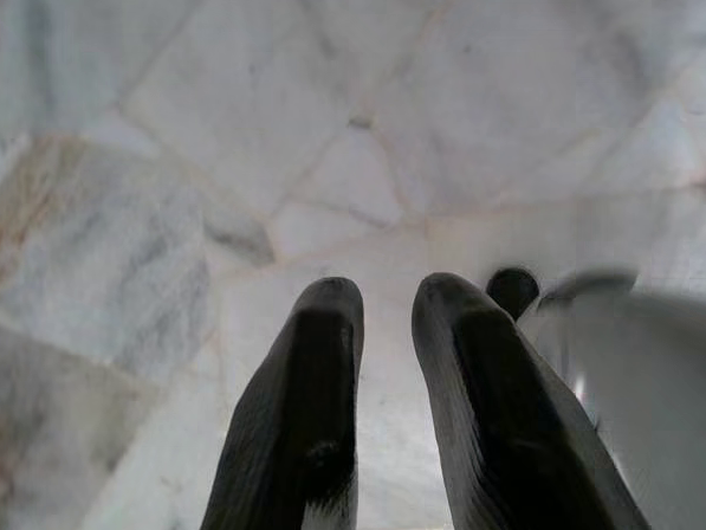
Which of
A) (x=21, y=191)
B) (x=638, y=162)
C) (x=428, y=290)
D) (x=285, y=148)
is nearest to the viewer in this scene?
(x=428, y=290)

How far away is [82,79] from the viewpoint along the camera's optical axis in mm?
818

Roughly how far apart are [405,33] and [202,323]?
52.0 cm

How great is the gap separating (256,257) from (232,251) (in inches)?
1.53

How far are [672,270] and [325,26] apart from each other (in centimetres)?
58.5

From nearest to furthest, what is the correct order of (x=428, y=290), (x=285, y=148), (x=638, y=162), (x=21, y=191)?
1. (x=428, y=290)
2. (x=638, y=162)
3. (x=285, y=148)
4. (x=21, y=191)

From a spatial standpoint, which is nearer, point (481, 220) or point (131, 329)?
point (481, 220)

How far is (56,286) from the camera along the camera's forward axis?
784 millimetres

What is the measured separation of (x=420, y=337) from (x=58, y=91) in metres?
0.948

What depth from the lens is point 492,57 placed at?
66.2cm

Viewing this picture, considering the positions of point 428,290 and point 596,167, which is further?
point 596,167

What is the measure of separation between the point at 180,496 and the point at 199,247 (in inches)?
14.96

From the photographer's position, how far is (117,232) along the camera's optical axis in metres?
0.763

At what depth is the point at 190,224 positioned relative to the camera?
29.03 inches

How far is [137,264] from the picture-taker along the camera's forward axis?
0.753 metres

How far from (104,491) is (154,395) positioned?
0.186 m

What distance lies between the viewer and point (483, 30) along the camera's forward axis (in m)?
0.666

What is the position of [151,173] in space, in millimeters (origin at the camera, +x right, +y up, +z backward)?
(-318, 145, -758)

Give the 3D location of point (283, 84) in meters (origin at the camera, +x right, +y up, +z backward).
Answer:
(-0.105, 0.271, -0.718)

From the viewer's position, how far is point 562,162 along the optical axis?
2.096ft

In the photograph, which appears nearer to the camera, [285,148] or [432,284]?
[432,284]

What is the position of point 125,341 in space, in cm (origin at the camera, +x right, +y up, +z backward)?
(-35.7, -12.0, -75.4)

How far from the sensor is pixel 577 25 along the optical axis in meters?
0.645
